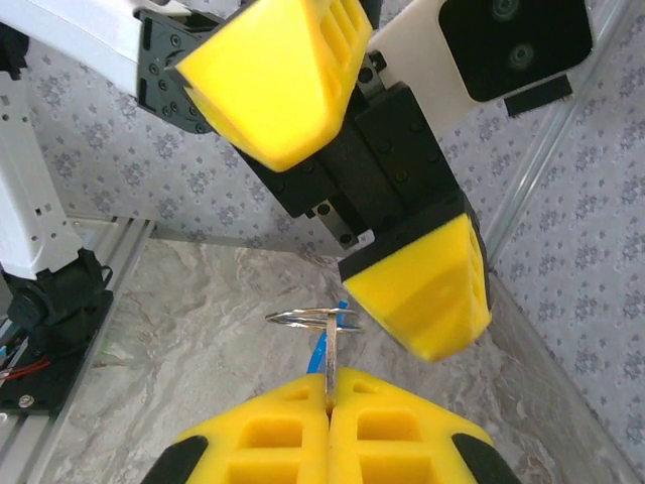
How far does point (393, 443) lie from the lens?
6.2 cm

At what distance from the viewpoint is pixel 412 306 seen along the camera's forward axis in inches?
5.21

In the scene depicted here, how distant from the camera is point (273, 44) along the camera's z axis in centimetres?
7.9

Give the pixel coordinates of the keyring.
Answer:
(313, 319)

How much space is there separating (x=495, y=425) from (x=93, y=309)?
0.591 meters

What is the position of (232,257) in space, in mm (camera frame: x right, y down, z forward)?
(-171, 28, 736)

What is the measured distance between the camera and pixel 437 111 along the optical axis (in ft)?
0.529

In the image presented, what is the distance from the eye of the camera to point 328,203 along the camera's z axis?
179mm

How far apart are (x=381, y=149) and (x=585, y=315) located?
0.667 meters

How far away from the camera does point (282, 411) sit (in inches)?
2.82

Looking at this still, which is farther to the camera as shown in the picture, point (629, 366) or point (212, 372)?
point (629, 366)

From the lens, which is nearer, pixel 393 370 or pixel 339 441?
pixel 339 441

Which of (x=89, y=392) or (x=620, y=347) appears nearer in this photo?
(x=89, y=392)

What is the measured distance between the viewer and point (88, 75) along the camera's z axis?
0.617m

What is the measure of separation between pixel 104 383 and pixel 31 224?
8.47 inches

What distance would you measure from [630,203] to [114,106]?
83.7cm

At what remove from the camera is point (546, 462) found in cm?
51.5

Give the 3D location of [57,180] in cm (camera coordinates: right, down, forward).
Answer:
(-48.5, -11.2, 71.1)
